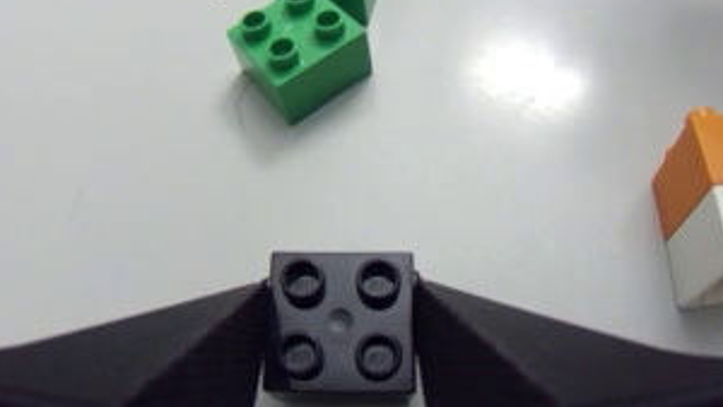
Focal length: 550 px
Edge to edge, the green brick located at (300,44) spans 33 millimeters.
